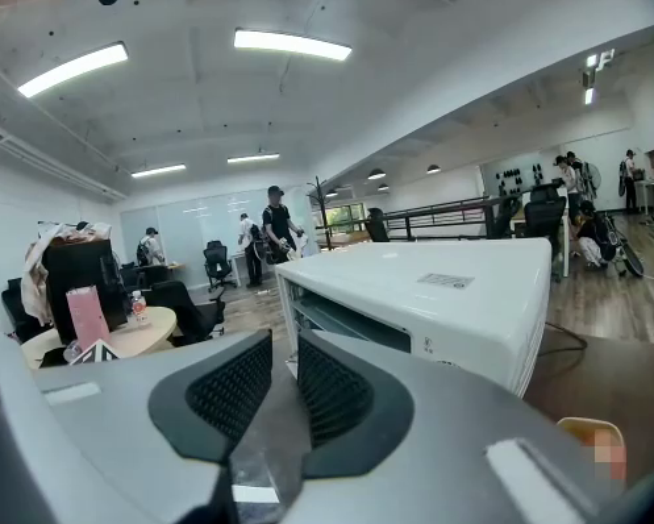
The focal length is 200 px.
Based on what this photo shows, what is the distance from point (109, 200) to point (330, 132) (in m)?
5.888

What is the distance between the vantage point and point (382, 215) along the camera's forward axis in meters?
2.629

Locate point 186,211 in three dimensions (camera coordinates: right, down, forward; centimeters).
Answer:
(-354.2, -122.2, 413.2)

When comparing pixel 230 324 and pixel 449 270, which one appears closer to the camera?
pixel 449 270

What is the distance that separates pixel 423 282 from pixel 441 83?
3.003 metres

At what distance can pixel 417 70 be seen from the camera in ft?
6.220

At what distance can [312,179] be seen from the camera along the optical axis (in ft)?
17.281

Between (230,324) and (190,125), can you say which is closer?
(230,324)

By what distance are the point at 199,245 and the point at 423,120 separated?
17.315ft

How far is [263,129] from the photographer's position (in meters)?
3.921

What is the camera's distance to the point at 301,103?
3.291m

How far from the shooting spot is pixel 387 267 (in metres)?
0.268

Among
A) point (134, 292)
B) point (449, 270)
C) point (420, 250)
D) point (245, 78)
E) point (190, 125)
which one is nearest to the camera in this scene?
point (449, 270)

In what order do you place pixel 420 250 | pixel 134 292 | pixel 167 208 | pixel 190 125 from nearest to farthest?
pixel 420 250
pixel 134 292
pixel 190 125
pixel 167 208

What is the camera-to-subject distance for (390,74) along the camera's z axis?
87.74 inches

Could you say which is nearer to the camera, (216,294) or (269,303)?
(216,294)

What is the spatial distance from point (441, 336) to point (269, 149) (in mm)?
5776

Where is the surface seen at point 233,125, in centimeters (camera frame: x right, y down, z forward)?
(-200.2, -302.6, 346.5)

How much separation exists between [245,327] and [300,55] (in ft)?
12.815

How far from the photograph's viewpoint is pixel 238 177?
457.0 centimetres

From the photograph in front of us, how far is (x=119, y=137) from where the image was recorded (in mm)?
2184

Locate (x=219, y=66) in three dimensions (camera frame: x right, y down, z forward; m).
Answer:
(-1.428, -2.773, 1.744)

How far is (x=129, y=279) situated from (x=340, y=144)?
13.962 feet
